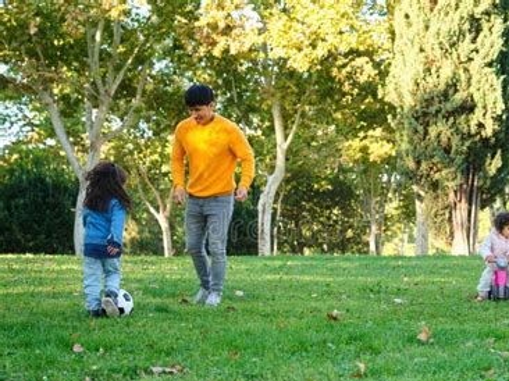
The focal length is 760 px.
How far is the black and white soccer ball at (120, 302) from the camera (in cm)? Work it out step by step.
Edges: (102, 302), (134, 302)
Actual size: about 27.9 cm
Size in pixels = 134 - 102 = 32 px
Depth = focal length * actual size / size in pixels = 760 * 27.9 / 32 = 662.6 cm
